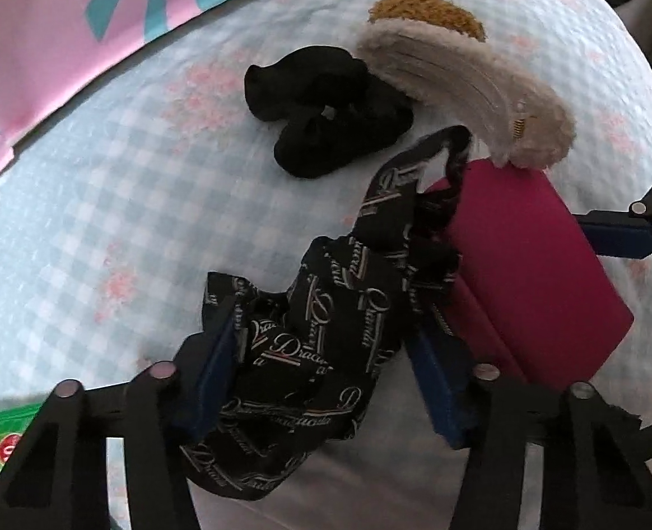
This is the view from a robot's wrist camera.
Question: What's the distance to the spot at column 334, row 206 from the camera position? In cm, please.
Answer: The spot at column 334, row 206 sits about 14.0 cm away.

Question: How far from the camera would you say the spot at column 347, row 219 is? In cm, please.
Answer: The spot at column 347, row 219 sits about 13.9 cm away.

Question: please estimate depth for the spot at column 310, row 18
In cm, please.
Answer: 16.2 cm.

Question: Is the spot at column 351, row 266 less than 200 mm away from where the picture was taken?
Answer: yes

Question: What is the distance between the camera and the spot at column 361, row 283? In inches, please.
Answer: Looks like 3.7 in.

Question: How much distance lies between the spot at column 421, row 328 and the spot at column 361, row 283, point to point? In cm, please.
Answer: About 2.3 cm apart.

